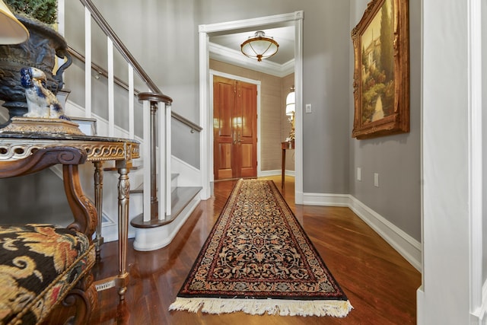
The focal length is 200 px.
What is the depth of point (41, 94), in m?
0.766
